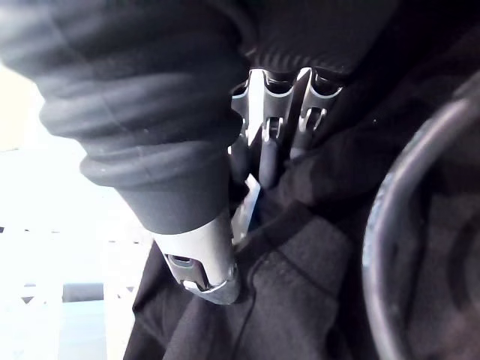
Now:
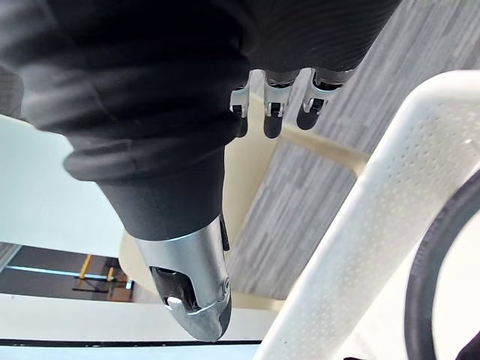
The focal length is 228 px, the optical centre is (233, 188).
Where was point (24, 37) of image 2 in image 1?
on the gripper
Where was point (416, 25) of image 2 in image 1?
out of view
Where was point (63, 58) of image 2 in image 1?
on the gripper
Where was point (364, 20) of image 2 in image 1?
on the gripper
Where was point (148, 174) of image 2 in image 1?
on the gripper
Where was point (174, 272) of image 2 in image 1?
on the gripper
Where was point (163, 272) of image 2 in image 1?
on the gripper
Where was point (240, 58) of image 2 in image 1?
on the gripper
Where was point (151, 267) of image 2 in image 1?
on the gripper
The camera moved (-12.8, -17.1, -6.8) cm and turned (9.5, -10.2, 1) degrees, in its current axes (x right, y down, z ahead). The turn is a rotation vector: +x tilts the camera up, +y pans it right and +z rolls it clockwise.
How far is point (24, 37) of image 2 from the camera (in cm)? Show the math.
Same point in image 1: it moves with the camera, so can't triangulate
Depth ≈ 3.7 cm
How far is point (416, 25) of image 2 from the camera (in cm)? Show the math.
Same point in image 1: out of view, so can't triangulate
Depth ≈ 81.6 cm
